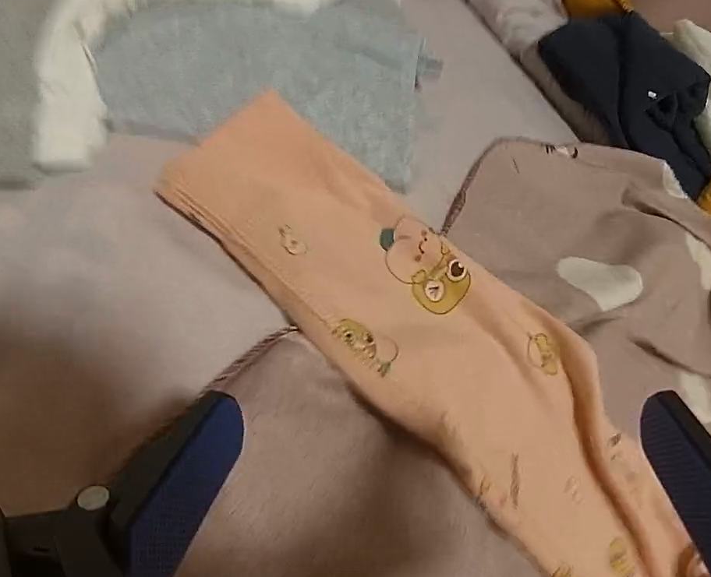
lens-to-spot at (x=171, y=212) distance: 15 centimetres.
range to the spot at (x=381, y=106): 23 centimetres.
farthest of the spot at (x=181, y=277) and the spot at (x=677, y=311): The spot at (x=677, y=311).
lens-to-spot at (x=275, y=19) distance: 21 centimetres.
the spot at (x=214, y=177) distance to camera: 16 centimetres.
depth at the spot at (x=367, y=421): 14 centimetres.
